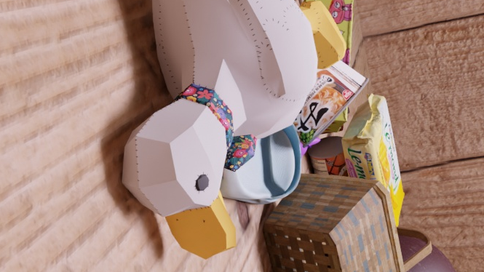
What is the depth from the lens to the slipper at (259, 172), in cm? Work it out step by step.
Edge pixels: (224, 170), (300, 170)
True span parallel to the image plane ≈ 8.7 cm
Span in the image = 300 - 224 = 76 px
Focal length ≈ 670 px
Depth = focal length * true span / span in the image = 670 * 8.7 / 76 = 76.7 cm
